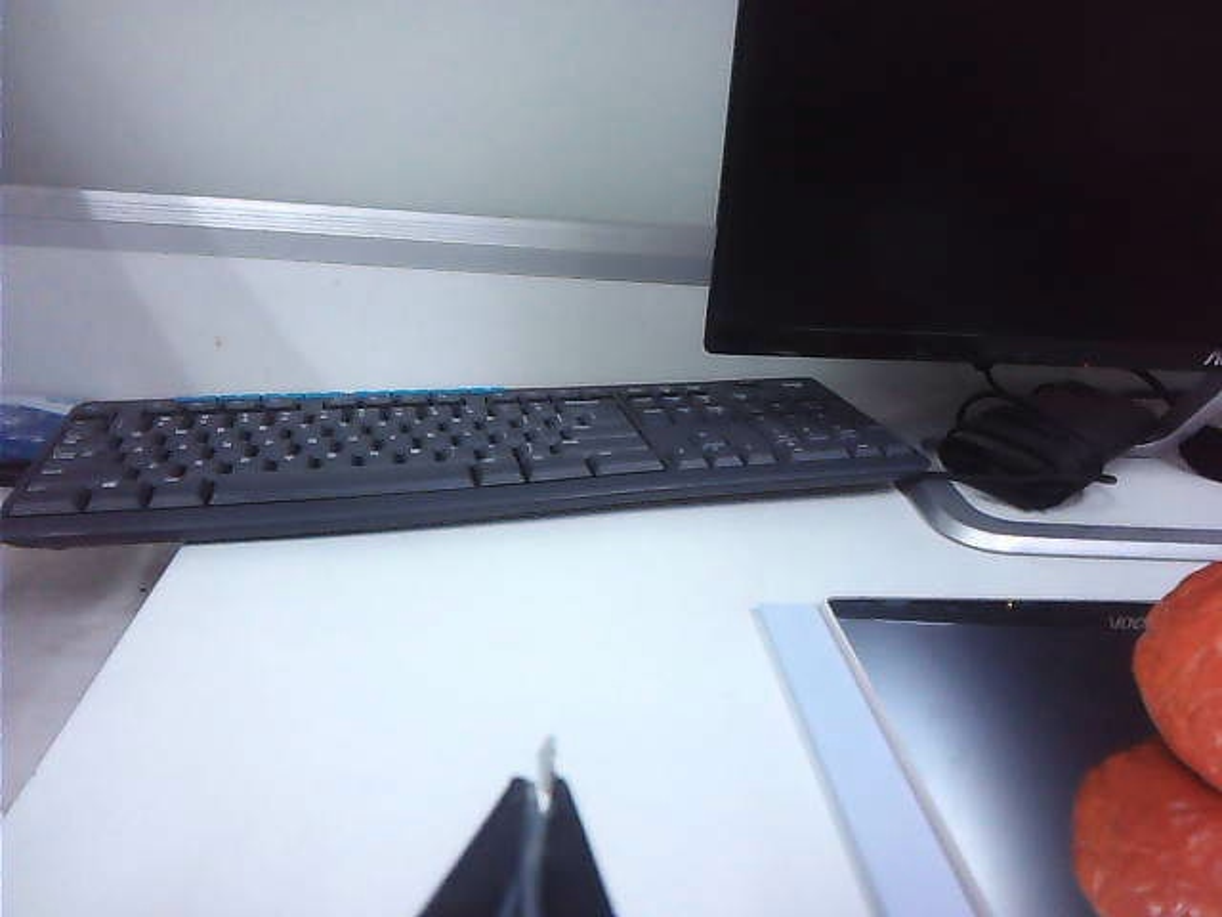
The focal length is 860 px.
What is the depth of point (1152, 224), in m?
0.415
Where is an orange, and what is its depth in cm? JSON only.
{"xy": [1184, 669], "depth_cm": 26.3}
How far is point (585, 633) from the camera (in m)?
0.343
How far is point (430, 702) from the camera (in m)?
0.299
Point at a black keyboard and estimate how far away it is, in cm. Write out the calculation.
Pixel: (459, 447)
Edge pixels: (21, 476), (912, 446)
Apparent span = sqrt((912 - 21)^2 + (476 - 446)^2) = 892 px
Real span ≈ 43.9 cm
Depth = focal length * real span / apparent span = 860 * 43.9 / 892 = 42.3 cm
